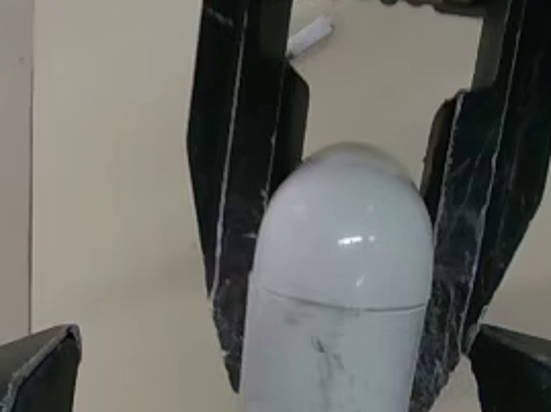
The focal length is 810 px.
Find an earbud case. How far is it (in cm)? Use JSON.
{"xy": [328, 326], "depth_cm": 9.5}
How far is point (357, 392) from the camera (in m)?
0.097
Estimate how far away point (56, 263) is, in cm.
28.3
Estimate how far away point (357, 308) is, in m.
0.094
